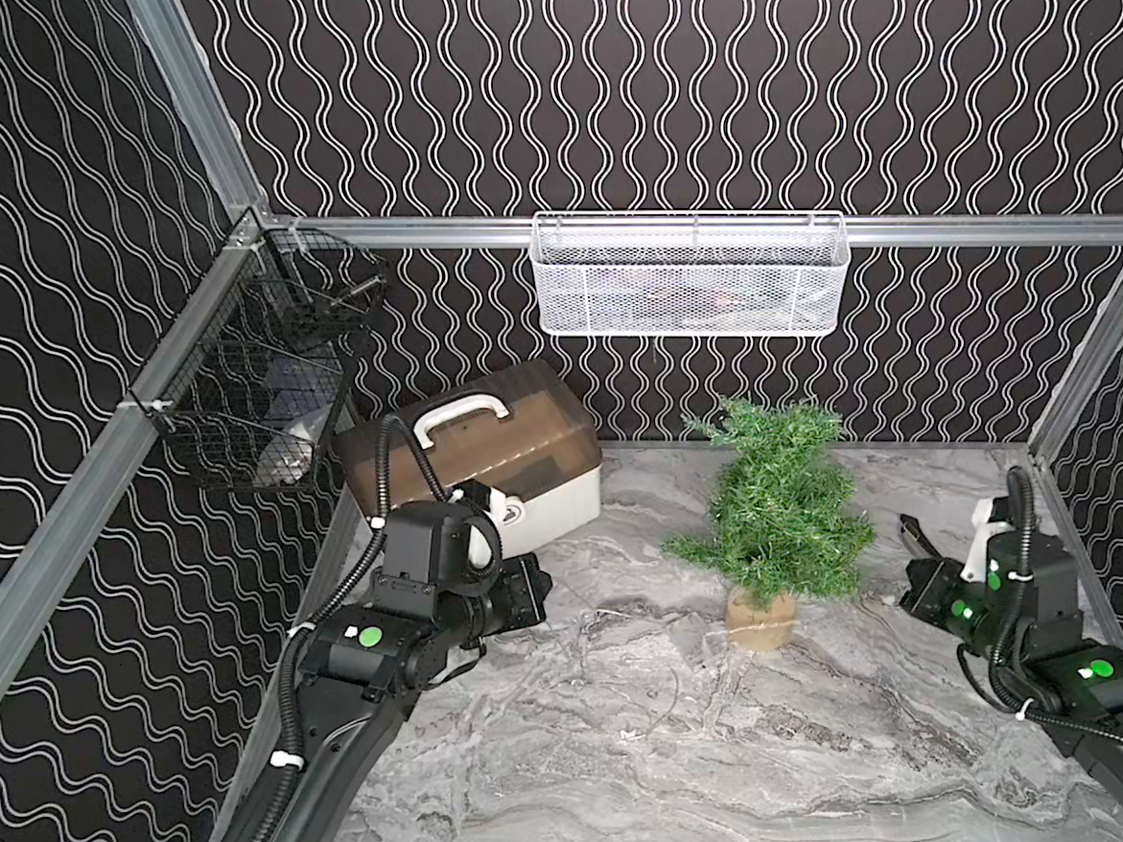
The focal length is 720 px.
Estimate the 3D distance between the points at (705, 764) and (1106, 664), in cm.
48.7
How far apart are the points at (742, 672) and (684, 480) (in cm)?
35.2
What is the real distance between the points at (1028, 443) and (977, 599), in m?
0.732
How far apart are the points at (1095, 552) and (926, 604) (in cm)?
61.3
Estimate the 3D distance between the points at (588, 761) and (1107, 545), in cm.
83.6
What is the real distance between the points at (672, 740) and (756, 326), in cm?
54.3
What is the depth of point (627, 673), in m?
0.962
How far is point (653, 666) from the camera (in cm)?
97.2
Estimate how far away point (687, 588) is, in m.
1.048
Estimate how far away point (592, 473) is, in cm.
101.4
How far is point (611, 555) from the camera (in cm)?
109.0
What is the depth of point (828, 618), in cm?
102.1
